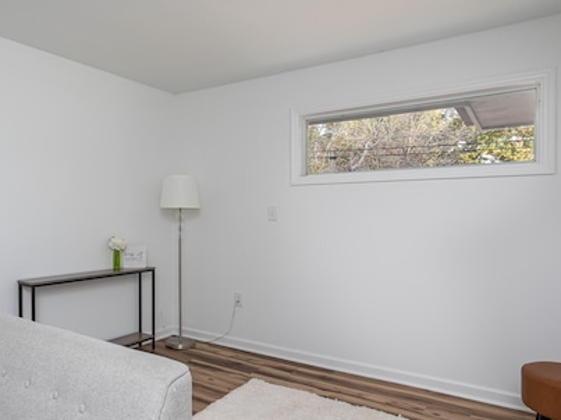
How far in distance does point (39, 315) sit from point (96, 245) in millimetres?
715

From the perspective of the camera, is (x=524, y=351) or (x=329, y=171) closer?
(x=524, y=351)

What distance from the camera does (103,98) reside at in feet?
11.2

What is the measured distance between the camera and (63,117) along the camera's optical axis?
3.07 meters

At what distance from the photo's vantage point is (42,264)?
114 inches

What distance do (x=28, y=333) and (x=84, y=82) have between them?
99.1 inches

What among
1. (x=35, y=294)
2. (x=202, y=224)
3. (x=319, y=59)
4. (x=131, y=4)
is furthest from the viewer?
(x=202, y=224)

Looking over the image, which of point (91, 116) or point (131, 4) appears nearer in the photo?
point (131, 4)

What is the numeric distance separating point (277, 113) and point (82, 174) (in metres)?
1.74

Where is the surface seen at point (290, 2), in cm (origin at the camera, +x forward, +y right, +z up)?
(244, 4, 119)

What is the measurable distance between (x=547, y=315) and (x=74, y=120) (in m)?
3.59

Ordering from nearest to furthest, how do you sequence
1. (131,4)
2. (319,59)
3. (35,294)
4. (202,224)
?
1. (131,4)
2. (35,294)
3. (319,59)
4. (202,224)

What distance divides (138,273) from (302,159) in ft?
5.79

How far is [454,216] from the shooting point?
3.04m

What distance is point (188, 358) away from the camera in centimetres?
346

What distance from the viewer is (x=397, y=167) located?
3320mm

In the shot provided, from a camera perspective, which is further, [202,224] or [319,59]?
[202,224]

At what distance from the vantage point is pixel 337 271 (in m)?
3.41

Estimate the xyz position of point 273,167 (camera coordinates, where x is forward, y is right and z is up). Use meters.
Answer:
(3.69, -0.08, 0.37)

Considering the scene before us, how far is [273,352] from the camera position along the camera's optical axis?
3650 mm

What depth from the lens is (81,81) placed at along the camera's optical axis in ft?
10.6

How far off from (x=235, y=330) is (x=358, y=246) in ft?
4.61

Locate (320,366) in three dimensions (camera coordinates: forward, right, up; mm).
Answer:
(3441, 313, -1288)
